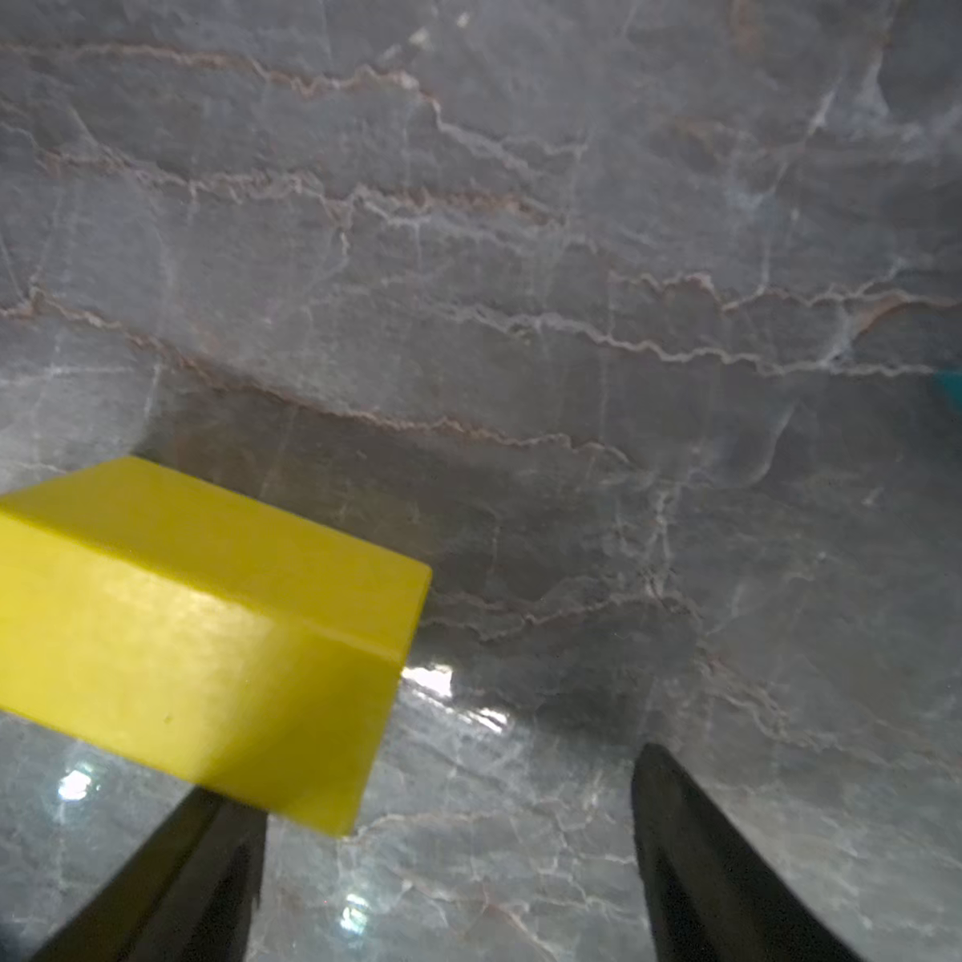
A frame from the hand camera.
the yellow brick offset from gripper (L/R): left 3.3 cm
the yellow brick depth: 7.1 cm
